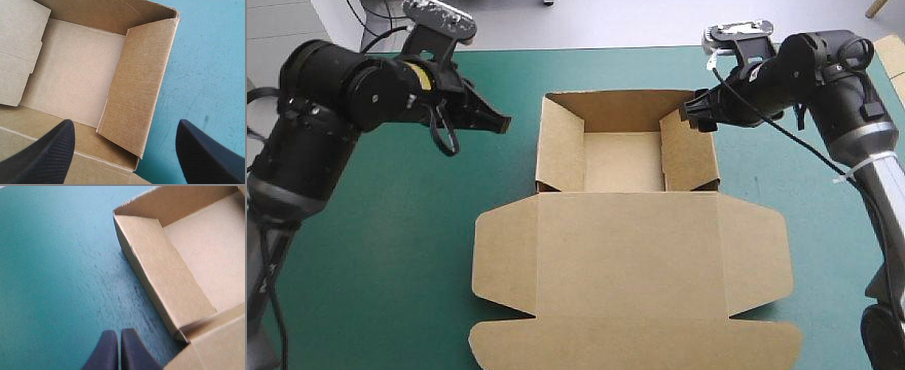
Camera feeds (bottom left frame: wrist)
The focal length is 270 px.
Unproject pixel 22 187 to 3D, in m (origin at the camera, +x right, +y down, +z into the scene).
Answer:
(-0.200, -0.182, 0.537)

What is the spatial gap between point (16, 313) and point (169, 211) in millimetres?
301

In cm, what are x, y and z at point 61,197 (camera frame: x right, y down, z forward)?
(-11.7, -15.5, 51.8)

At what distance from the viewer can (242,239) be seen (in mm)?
435

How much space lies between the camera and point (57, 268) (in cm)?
46.9

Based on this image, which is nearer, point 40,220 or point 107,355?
point 107,355

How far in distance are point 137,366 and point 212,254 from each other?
0.380m

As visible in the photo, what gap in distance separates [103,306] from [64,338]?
0.080 metres

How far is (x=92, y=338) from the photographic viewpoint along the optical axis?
420mm

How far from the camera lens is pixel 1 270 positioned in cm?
47.9

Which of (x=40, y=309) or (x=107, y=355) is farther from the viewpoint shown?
(x=40, y=309)

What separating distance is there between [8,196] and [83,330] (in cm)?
31.5

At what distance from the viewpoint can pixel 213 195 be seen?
17.16 inches

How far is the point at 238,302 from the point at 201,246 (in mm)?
103

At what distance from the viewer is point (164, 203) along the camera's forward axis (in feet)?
1.295

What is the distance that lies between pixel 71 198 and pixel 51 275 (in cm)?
15.8

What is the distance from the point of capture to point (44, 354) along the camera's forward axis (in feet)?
1.377

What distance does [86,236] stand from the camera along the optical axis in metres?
0.484

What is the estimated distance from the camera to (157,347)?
40.6 cm

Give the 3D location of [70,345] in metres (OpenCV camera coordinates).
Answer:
(-0.082, 0.106, 0.420)

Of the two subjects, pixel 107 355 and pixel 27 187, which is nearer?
pixel 107 355
